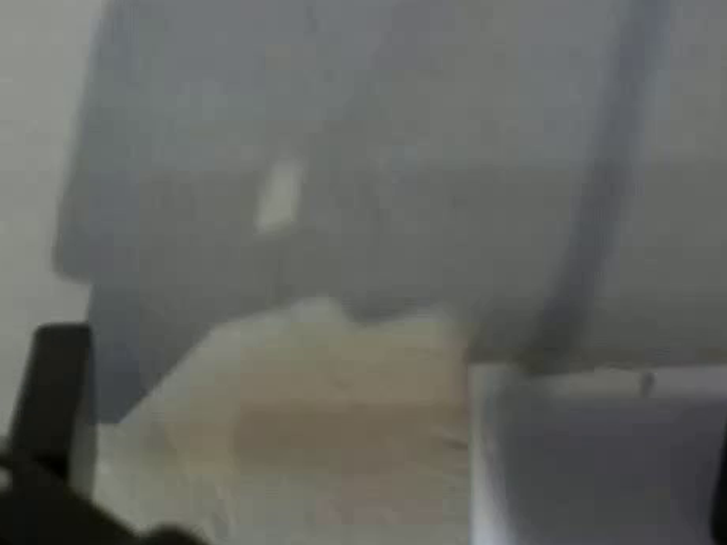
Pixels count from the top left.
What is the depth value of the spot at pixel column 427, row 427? Somewhere near 16.0 centimeters.
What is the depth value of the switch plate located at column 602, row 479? Somewhere near 15.2 centimeters.
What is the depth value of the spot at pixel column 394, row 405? Somewhere near 16.1 centimeters.
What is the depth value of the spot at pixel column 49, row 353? Somewhere near 14.0 centimeters.
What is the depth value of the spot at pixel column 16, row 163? Somewhere near 16.9 centimeters.
